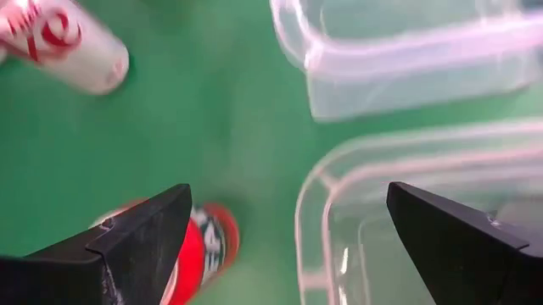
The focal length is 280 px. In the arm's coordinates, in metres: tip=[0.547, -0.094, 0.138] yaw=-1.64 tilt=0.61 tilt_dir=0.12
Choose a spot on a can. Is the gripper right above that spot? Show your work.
Can: pixel (52, 34)
Spot straight below the gripper: (304, 211)
Offset right in the image ~ -0.194 m
Offset up in the image ~ 0.133 m
Image right, in the arm's axes = (cos(yaw), sin(yaw)) = (cos(-1.64), sin(-1.64)) = (-0.069, -0.998)
Image up, in the arm's axes = (-sin(yaw), cos(yaw)) = (0.998, -0.069)
Move = offset right * image right + offset up * image up = -0.194 * (-0.069, -0.998) + 0.133 * (0.998, -0.069) = (0.146, 0.184) m
Goal = tip + move = (0.547, -0.094) + (0.146, 0.184) = (0.693, 0.090) m
Length of the move = sqrt(0.146**2 + 0.184**2) = 0.235 m
Lined up (within 0.02 m)? 0.235 >= 0.02, so no
